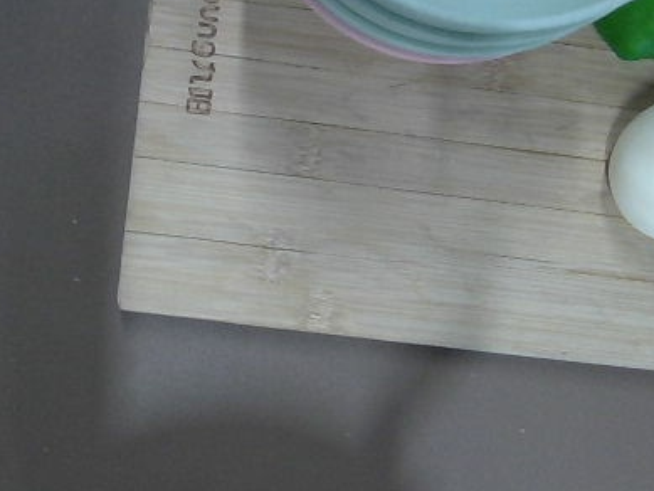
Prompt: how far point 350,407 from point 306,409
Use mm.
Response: A straight line from point 350,407 to point 306,409 would be 19 mm long.

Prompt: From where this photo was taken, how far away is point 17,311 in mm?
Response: In camera coordinates, point 17,311 has a depth of 331 mm.

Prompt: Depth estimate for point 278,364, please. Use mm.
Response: Point 278,364 lies at roughly 345 mm from the camera.

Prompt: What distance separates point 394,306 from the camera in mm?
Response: Along the camera's viewing axis, point 394,306 is 330 mm out.

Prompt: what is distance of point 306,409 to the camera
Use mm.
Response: Point 306,409 has a depth from the camera of 350 mm.

